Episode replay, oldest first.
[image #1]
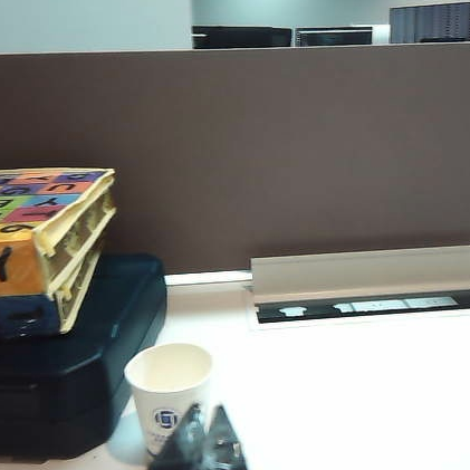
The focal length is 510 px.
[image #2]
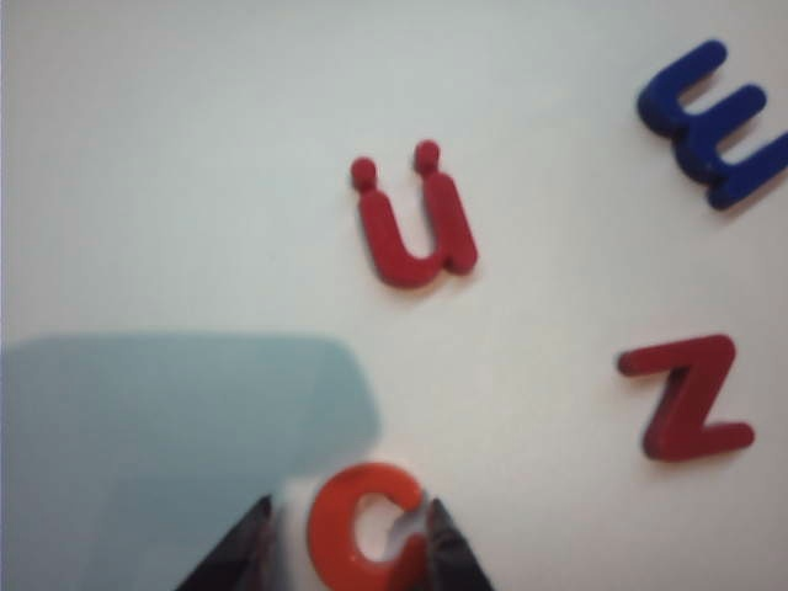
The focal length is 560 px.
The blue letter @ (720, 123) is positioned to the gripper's right.
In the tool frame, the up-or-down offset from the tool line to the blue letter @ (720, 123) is 53 mm up.
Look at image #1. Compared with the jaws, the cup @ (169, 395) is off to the left.
